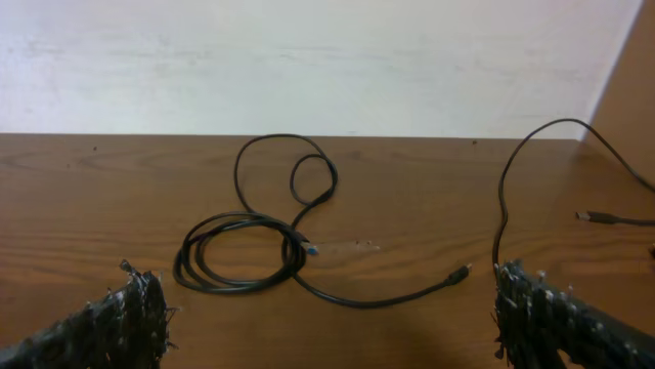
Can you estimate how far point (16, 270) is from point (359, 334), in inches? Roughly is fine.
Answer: 13 in.
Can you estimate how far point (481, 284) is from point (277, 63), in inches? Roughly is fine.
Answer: 17 in.
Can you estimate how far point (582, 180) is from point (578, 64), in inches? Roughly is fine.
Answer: 9 in.
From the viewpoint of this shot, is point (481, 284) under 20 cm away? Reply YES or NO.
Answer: NO.
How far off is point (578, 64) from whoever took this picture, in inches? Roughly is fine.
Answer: 23 in.
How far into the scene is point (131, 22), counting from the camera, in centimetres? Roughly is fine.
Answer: 50 cm.
